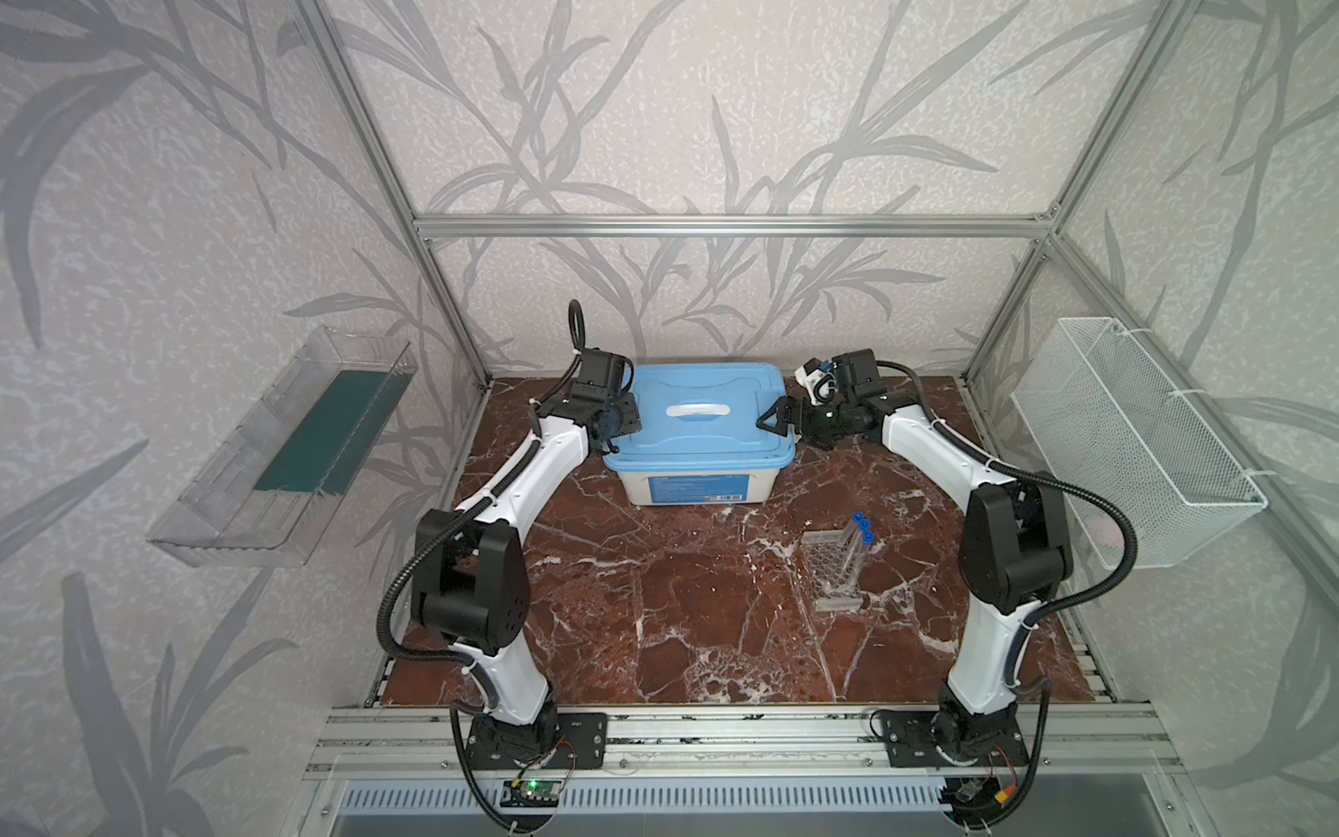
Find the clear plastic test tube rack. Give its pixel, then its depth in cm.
(835, 563), 91.1 cm
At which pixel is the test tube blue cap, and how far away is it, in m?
(863, 525), 0.804 m
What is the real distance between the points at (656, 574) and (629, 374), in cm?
38.4
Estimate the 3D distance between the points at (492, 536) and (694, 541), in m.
0.54
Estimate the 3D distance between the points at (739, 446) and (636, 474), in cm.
18.8
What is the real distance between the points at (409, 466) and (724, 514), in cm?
61.8
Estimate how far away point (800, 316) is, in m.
1.16
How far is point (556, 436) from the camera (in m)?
0.60
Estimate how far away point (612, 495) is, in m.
1.03
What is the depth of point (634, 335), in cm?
120.0
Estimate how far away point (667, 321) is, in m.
1.17
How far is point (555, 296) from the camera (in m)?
1.11
